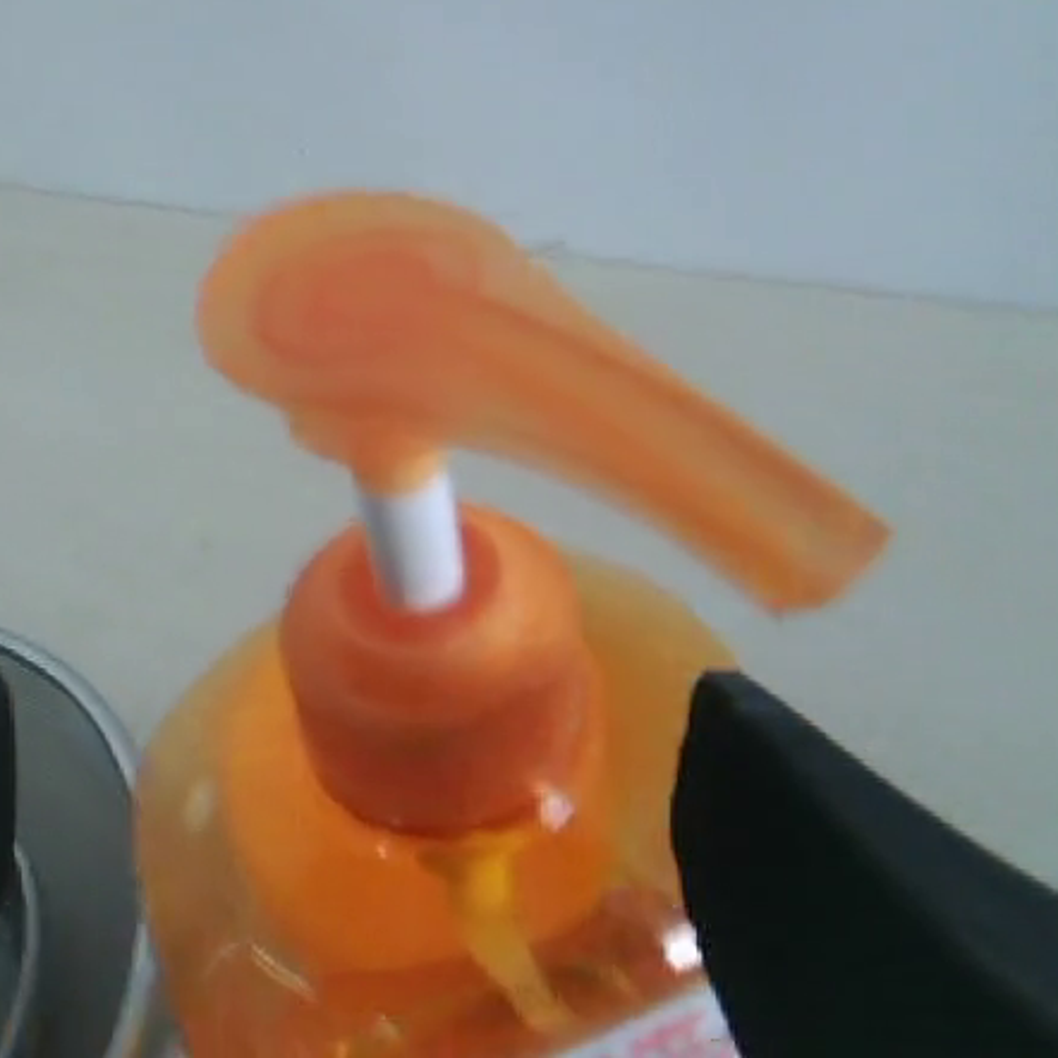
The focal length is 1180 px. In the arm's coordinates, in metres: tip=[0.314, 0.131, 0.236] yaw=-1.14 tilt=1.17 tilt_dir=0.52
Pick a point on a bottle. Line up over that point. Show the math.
Bottle: at (405, 855)
Where the gripper would land: (394, 857)
Gap right in the picture ≈ 0.001 m
Gap up in the picture ≈ 0.004 m
Picture right, in the arm's axes = (cos(yaw), sin(yaw)) = (cos(-1.14), sin(-1.14)) = (0.418, -0.909)
Picture up, in the arm's axes = (-sin(yaw), cos(yaw)) = (0.909, 0.418)
Move = gap right × picture right + gap up × picture up = 0.001 × (0.418, -0.909) + 0.004 × (0.909, 0.418) = (0.004, 0.001) m
Goal = tip + move = (0.314, 0.131) + (0.004, 0.001) = (0.318, 0.132) m
Length of the move = √(0.004² + 0.001²) = 0.004 m
Lined up before moving (within 0.02 m)? 0.004 < 0.02, so yes
